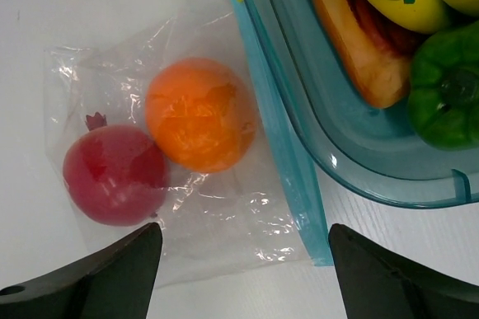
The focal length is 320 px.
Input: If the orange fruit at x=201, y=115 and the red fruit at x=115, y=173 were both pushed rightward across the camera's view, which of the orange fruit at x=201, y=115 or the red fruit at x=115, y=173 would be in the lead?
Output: The orange fruit
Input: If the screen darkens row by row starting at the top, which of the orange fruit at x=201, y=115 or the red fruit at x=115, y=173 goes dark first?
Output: The orange fruit
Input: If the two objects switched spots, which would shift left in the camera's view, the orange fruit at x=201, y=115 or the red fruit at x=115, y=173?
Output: The orange fruit
